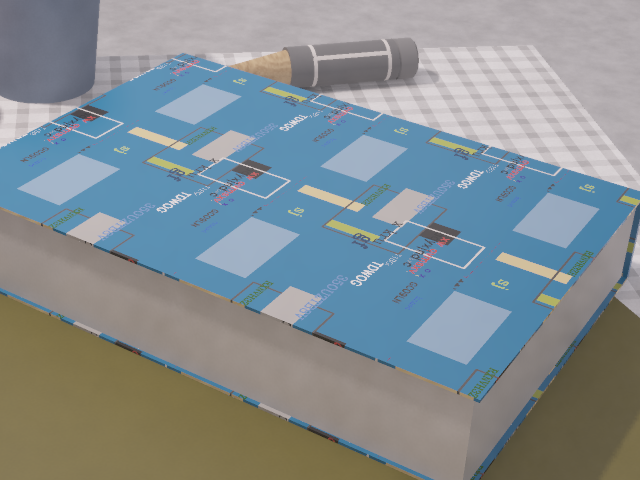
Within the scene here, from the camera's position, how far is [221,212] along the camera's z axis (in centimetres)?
38.1

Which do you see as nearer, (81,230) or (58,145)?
(81,230)

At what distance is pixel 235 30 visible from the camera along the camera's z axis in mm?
2867

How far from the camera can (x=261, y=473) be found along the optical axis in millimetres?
331

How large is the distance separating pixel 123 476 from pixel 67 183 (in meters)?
0.11

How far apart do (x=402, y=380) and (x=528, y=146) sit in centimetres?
21.5

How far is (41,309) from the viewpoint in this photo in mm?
390

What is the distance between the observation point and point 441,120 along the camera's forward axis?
1.730 feet

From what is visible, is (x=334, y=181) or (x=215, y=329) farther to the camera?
(x=334, y=181)

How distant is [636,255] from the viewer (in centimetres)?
43.9

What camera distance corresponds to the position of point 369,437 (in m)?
0.34

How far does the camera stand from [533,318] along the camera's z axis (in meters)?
0.34

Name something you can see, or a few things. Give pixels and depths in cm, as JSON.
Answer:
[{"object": "marker", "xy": [338, 63], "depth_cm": 54.1}]

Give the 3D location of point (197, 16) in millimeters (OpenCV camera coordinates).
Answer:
(-300, -548, 2932)

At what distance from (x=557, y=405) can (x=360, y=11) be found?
8.932ft

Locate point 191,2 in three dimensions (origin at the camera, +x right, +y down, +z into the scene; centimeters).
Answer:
(-32.4, -59.8, 301.0)

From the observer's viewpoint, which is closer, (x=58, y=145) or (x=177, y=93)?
(x=58, y=145)

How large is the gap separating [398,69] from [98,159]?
7.45 inches
